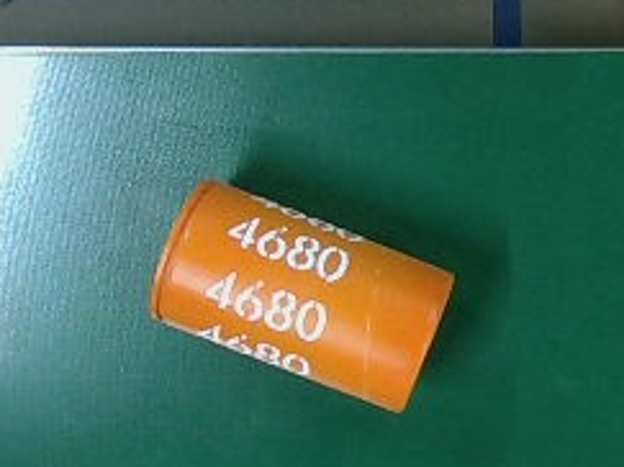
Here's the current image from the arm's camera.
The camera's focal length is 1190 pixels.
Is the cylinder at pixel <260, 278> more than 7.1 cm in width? No.
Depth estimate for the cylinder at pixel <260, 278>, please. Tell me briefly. The distance between the lens and the cylinder at pixel <260, 278> is 34.8 cm.
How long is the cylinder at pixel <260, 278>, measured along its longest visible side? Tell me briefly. Lengthwise, the cylinder at pixel <260, 278> comes in at around 8.2 cm.
